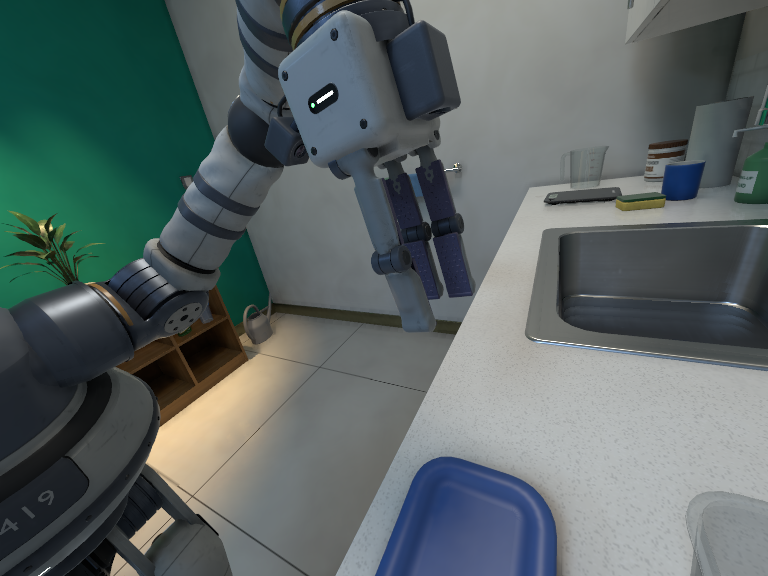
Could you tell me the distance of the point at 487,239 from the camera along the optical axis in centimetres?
166.4

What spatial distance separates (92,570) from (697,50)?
207.6 centimetres

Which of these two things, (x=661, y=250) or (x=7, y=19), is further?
(x=7, y=19)

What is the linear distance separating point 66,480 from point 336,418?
1286 millimetres

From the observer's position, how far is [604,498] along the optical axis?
0.220 metres

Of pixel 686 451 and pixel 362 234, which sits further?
pixel 362 234

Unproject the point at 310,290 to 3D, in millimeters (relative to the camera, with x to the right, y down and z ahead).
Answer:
(-618, 21, 2527)

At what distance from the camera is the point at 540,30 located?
47.61 inches

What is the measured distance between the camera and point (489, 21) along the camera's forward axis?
1.269 meters

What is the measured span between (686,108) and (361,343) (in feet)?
6.386

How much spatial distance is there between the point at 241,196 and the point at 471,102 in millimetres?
1416

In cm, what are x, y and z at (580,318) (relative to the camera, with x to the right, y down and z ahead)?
(46.3, 7.2, 70.9)

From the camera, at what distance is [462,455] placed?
0.884 ft

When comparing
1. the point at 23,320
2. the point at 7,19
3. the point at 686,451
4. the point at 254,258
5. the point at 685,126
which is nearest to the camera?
the point at 686,451

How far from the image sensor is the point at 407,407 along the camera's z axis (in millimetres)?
1519

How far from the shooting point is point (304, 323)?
8.399 feet

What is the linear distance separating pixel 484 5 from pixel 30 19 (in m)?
2.177

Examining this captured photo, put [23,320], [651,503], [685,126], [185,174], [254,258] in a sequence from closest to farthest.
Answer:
[651,503], [23,320], [685,126], [185,174], [254,258]

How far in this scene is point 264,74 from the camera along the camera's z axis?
0.869 feet

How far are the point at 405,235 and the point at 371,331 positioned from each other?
205.7cm

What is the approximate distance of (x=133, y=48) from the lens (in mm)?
1839

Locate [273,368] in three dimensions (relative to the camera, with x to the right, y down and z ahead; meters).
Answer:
(-0.748, 0.545, 2.035)

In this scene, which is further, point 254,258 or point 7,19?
point 254,258
